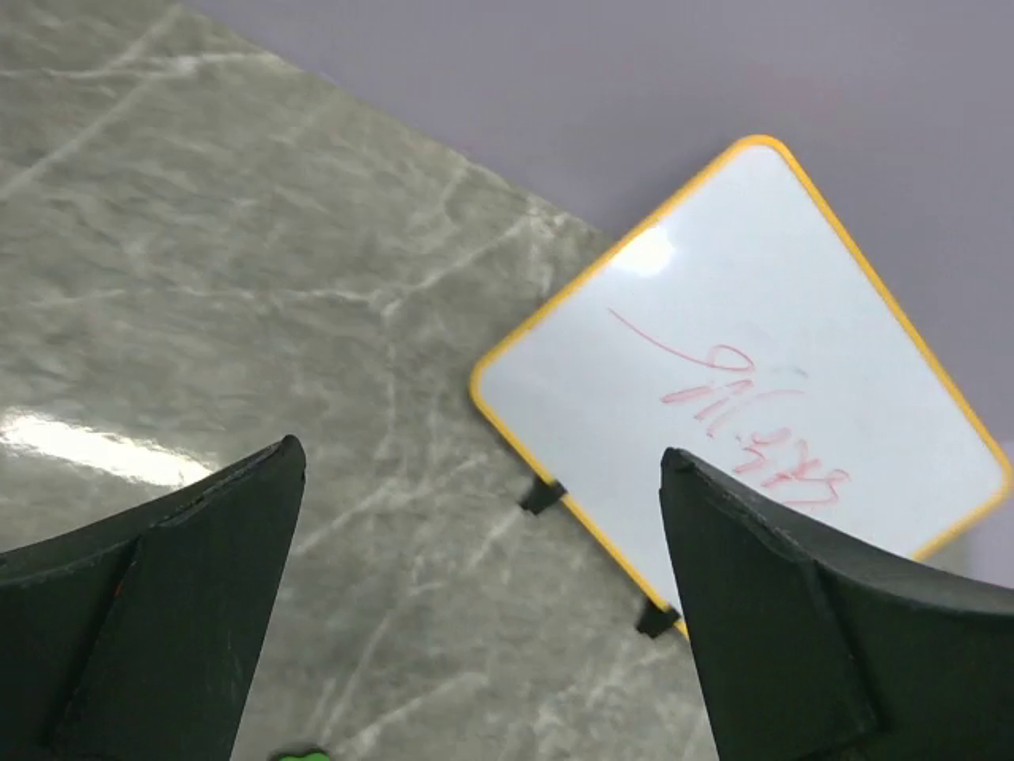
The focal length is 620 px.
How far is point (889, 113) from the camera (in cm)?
39.5
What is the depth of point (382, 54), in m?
0.442
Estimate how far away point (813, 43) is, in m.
0.363
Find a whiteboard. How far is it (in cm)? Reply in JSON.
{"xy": [743, 374], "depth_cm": 45.6}
